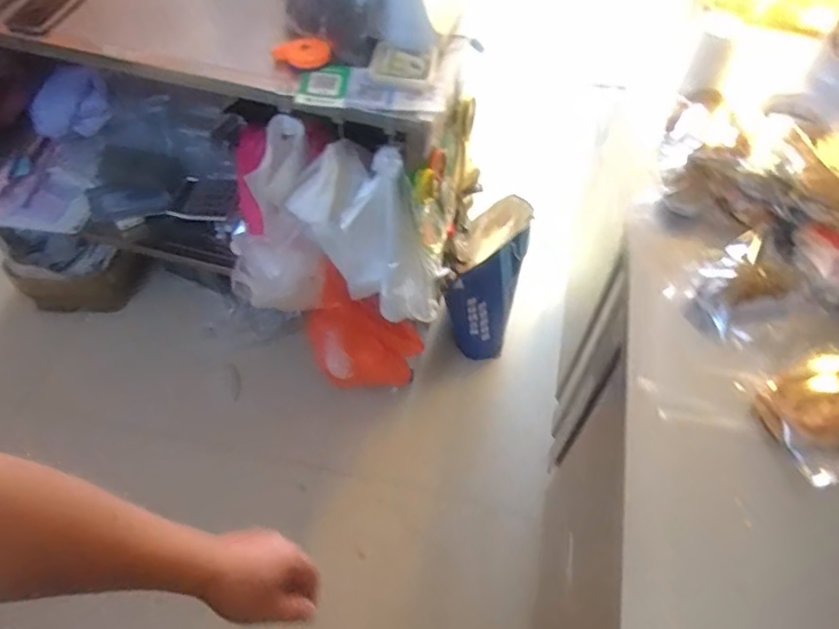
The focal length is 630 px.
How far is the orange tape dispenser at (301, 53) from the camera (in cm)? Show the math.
Endpoints: (271, 53), (332, 53)
Real size: about 10.5 cm
Apparent size = 332 - 271 = 61 px
Depth = focal length * real size / apparent size = 630 * 10.5 / 61 = 108.4 cm
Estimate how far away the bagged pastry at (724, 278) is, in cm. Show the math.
Endpoints: (688, 321), (781, 255)
Real size: about 16.0 cm
Apparent size = sqrt((781 - 688)^2 + (321 - 255)^2) = 114 px
Depth = focal length * real size / apparent size = 630 * 16.0 / 114 = 88.4 cm
